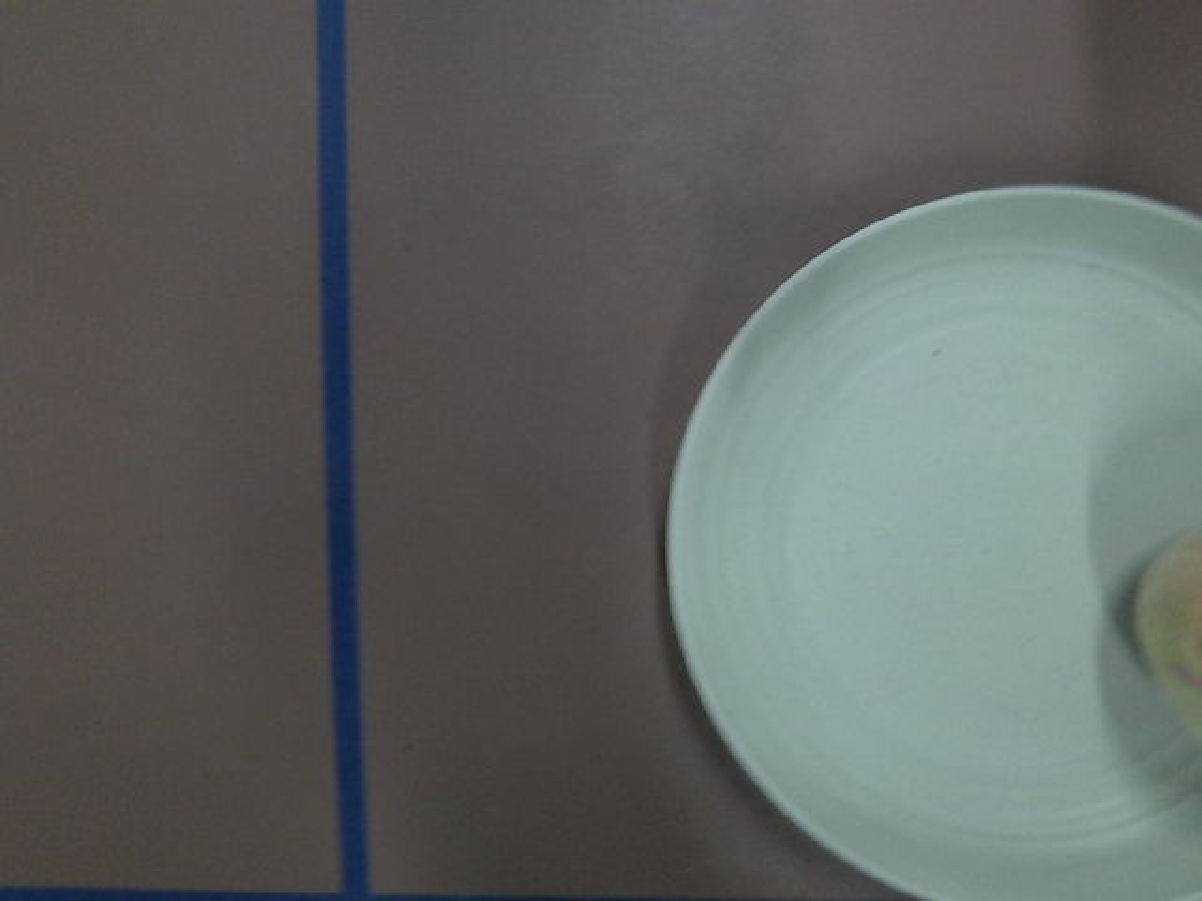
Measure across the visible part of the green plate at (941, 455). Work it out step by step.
Physical size ~ 16.4 cm
Edges: (669, 543), (1161, 543)
Size in pixels = 1161 - 669 = 492 px
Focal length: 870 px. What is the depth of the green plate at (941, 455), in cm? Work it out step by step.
Distance = focal length * physical size / size in pixels = 870 * 16.4 / 492 = 29.0 cm
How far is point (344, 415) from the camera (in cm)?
30.0
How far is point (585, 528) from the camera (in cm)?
29.7
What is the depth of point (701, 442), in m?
0.267
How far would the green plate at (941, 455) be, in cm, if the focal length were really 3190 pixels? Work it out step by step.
Distance = focal length * physical size / size in pixels = 3190 * 16.4 / 492 = 106.3 cm
